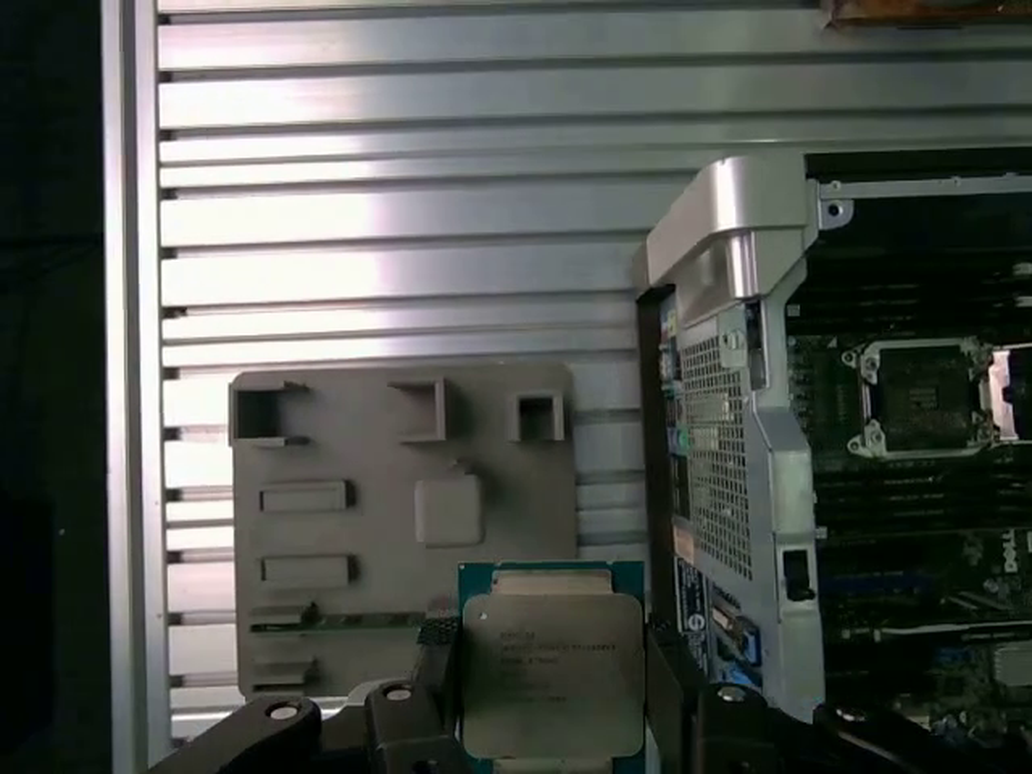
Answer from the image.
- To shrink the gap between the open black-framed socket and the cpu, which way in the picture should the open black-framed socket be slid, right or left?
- left
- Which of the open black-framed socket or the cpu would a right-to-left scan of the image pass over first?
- the open black-framed socket
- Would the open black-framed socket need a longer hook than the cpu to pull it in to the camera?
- yes
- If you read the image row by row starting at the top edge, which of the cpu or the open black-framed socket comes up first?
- the open black-framed socket
